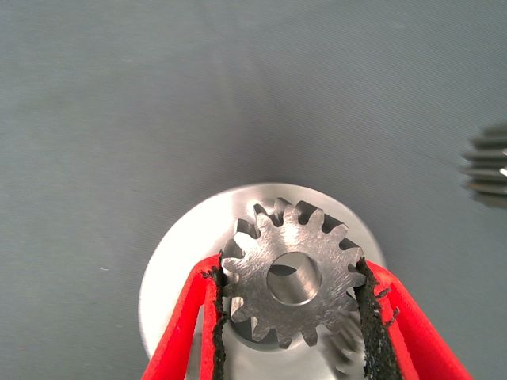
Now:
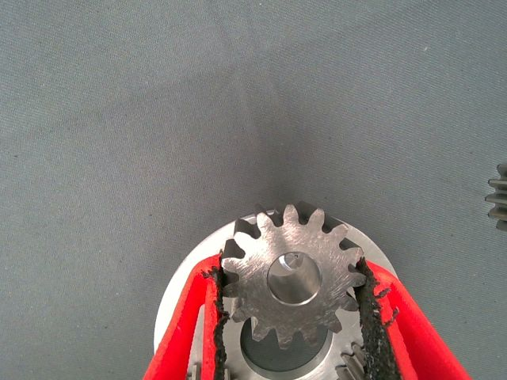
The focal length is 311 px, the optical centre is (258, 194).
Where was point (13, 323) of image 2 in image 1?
[0, 301]
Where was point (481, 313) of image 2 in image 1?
[459, 282]
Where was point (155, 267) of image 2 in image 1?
[141, 243]
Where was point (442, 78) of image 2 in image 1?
[415, 55]
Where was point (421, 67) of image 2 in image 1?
[395, 44]
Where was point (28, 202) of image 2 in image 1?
[12, 179]
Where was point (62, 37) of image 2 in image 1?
[42, 15]
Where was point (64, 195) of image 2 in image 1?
[49, 173]
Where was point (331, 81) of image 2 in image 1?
[308, 58]
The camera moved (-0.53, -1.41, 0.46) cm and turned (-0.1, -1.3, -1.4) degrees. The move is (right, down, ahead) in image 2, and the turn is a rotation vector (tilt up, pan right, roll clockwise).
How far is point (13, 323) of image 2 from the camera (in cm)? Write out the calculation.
Same point in image 1: (0, 301)
Lens distortion: small
With the camera's turn undone = (0, 301) rotated by (0.1, 1.3, 1.4) degrees = (9, 292)
Disparity in y = 292 - 323 = -31 px
Pixels from centre = 292 - 194 = 98 px
Depth = (focal length × move down - pixels from centre × move ahead) / disparity = (311 × (-1.41) - 98 × 0.46) / (-31) = (-438.51 - 45.08) / (-31) = -483.59 / (-31) = 15.6 cm
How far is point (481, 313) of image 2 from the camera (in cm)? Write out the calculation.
Same point in image 1: (459, 282)
Lens distortion: small
With the camera's turn undone = (459, 282) rotated by (0.1, 1.3, 1.4) degrees = (467, 288)
Disparity in y = 288 - 313 = -25 px
Pixels from centre = 288 - 194 = 94 px
Depth = (focal length × move down - pixels from centre × move ahead) / disparity = (311 × (-1.41) - 94 × 0.46) / (-25) = (-438.51 - 43.24) / (-25) = -481.75 / (-25) = 19.3 cm
